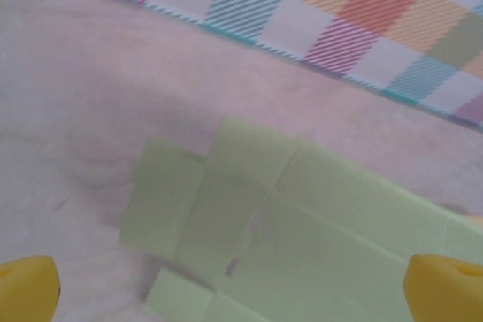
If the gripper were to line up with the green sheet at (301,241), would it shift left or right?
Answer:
Right, no doubt.
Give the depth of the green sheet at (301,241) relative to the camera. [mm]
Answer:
212 mm, roughly.
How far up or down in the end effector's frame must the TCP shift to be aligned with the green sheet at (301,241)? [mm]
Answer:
The gripper should go 75 mm down.
